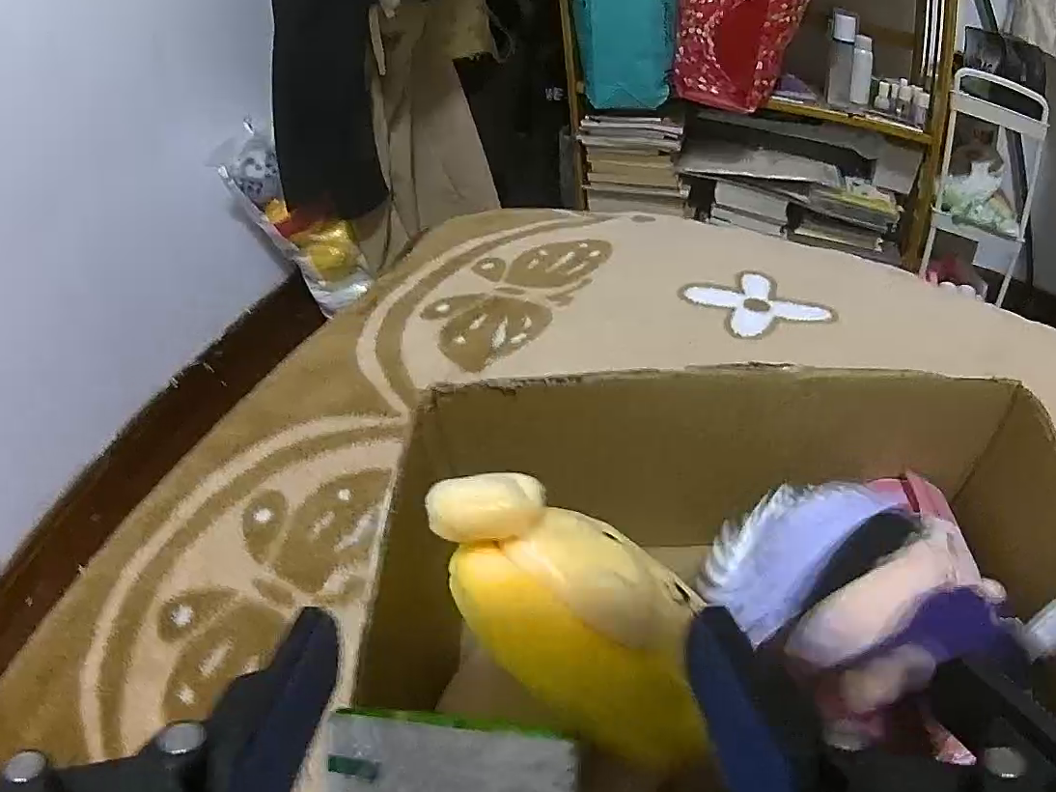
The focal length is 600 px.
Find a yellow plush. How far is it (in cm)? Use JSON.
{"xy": [567, 604], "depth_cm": 11.7}
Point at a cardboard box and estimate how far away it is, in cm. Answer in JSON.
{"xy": [663, 455], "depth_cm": 21.9}
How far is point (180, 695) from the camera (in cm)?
24.9
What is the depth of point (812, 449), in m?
0.21
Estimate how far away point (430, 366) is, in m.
0.40
